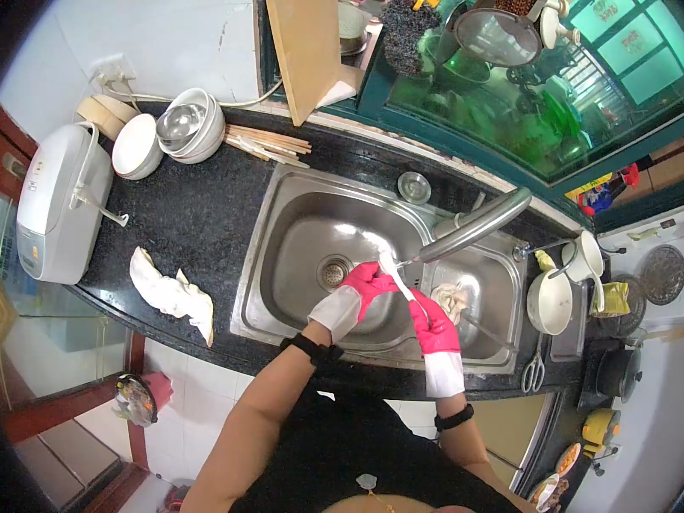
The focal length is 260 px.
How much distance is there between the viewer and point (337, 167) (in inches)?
22.94

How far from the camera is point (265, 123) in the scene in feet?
1.73

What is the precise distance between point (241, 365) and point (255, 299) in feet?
0.46

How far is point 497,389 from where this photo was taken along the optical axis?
54.6cm

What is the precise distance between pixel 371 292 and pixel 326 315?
88 mm

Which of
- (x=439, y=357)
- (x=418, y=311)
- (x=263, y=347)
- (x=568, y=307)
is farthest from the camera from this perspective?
(x=568, y=307)

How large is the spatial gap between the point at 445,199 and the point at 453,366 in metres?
0.41

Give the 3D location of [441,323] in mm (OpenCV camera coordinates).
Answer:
(164, 113, 407)

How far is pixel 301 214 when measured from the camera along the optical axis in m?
0.68

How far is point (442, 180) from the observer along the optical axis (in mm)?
585

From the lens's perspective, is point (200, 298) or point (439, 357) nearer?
point (439, 357)

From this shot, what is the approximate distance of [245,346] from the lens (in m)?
0.48

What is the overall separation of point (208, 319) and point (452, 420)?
487 mm

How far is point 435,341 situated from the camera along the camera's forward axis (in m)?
0.39

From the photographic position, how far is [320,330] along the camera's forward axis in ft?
1.29

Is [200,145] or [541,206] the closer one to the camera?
[200,145]

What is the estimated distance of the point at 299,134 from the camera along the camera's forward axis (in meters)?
0.55

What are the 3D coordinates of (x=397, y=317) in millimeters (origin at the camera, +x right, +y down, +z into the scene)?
(147, 164, 677)

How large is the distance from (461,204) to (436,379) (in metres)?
0.44

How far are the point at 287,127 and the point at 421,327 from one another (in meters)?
0.50

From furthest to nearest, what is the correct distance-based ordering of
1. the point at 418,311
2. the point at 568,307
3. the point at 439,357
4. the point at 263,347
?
the point at 568,307
the point at 263,347
the point at 418,311
the point at 439,357

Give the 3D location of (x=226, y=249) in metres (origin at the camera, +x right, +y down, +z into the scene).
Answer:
(-0.239, -0.013, 0.506)

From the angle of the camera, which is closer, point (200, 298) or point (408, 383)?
point (200, 298)
